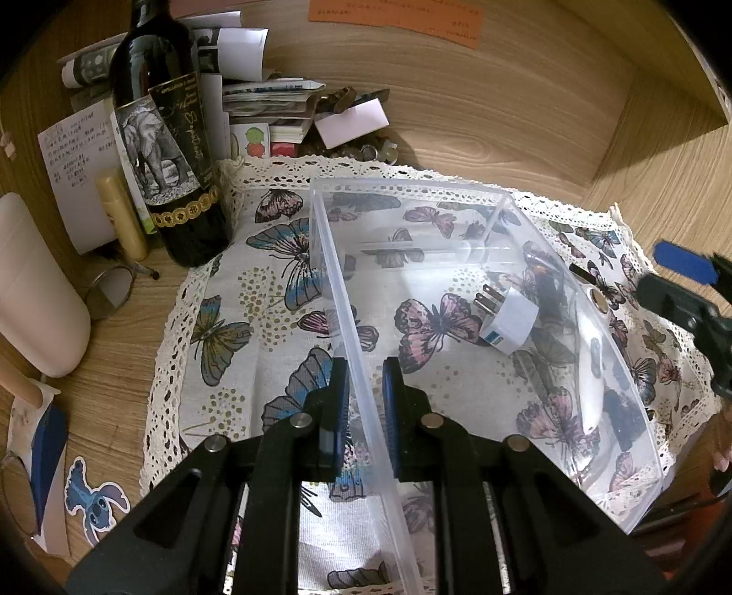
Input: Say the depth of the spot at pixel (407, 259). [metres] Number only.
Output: 0.236
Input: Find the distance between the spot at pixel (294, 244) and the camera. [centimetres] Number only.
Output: 23.5
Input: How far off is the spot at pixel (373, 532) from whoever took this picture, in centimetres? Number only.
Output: 11.0
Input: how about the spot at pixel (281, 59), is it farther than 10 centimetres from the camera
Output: yes
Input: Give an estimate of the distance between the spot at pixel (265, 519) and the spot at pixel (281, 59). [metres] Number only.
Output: 0.383
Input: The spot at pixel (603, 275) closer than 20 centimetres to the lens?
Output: no
